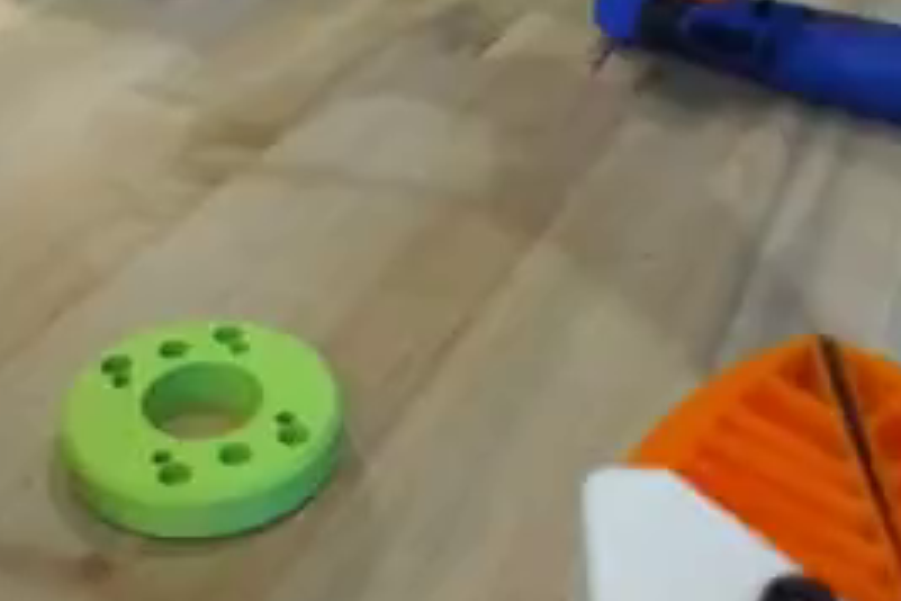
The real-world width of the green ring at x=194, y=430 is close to 8.5 cm.
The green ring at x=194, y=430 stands 2.1 cm high.
